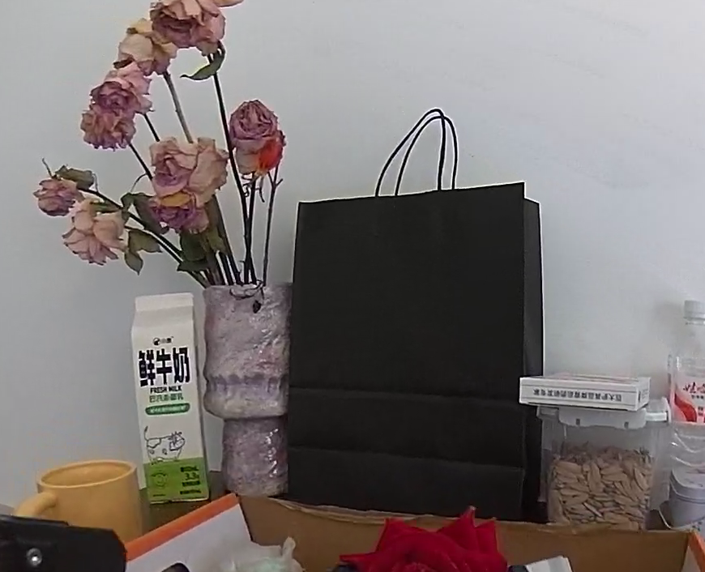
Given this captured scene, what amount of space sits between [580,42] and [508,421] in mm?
448

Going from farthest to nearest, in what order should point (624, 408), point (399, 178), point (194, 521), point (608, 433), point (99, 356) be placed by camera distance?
point (99, 356) → point (399, 178) → point (608, 433) → point (624, 408) → point (194, 521)

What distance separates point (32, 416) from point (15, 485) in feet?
0.58

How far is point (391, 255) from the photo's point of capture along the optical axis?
60.3cm

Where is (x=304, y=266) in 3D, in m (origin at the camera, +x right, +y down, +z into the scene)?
(-0.051, -0.021, 0.643)

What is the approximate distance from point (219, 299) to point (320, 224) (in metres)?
0.14

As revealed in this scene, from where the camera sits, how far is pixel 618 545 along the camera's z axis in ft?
1.04

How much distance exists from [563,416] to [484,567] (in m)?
0.40

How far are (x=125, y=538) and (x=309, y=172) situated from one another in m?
0.49

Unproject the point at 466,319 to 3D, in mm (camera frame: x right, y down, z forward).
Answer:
(105, 30, 556)

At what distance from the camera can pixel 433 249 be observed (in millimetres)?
582

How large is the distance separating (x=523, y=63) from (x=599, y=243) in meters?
0.23

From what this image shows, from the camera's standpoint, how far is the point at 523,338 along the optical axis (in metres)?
0.53

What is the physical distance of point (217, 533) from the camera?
1.283 feet

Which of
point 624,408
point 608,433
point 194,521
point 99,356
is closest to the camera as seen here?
point 194,521

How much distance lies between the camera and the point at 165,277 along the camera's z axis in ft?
2.85

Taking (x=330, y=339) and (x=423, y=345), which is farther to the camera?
(x=330, y=339)

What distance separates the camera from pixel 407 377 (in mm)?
580

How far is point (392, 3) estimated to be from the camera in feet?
2.42

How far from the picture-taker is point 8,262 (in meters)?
1.08

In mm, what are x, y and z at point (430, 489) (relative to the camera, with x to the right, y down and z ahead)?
(75, 196, 556)

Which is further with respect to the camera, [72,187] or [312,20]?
[312,20]
